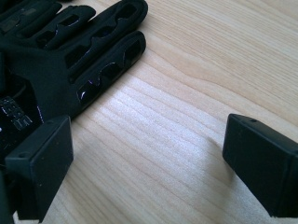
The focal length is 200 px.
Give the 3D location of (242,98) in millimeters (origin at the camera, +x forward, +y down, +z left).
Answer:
(127, -8, -56)

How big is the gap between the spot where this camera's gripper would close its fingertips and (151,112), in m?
0.008

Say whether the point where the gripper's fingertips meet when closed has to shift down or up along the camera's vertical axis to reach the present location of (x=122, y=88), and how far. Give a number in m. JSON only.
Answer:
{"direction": "up", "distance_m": 0.021}

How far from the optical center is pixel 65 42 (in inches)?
4.84

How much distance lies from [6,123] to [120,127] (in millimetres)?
55

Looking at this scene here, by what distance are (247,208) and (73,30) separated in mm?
138

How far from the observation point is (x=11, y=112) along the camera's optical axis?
0.089m

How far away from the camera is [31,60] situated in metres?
0.112

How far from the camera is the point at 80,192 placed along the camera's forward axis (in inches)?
3.66

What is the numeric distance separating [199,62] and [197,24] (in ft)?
0.123

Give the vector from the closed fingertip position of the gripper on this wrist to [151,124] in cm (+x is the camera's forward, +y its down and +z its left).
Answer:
(0.1, 0.1, -0.3)

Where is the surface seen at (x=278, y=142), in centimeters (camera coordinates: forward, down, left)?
(6.8, 1.0, -4.1)

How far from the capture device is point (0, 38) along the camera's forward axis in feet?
0.385

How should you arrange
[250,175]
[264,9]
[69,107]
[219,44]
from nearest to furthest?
1. [250,175]
2. [69,107]
3. [219,44]
4. [264,9]

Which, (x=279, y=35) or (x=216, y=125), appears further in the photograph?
(x=279, y=35)

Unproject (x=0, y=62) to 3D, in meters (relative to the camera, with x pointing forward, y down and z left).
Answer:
(0.103, -0.027, 0.082)

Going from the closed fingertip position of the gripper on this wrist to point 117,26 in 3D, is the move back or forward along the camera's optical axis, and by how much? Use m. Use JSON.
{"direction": "forward", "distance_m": 0.019}

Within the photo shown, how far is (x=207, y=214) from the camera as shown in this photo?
0.095 metres

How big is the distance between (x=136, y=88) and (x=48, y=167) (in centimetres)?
7.4

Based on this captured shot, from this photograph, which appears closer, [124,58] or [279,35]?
[124,58]

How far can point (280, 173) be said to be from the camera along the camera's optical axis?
0.065 metres

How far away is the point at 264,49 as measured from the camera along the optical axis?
0.486ft

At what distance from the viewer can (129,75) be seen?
12.8 centimetres

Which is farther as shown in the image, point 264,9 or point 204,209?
point 264,9

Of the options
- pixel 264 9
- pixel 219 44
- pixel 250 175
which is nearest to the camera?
pixel 250 175

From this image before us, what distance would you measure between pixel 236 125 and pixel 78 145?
0.249 ft
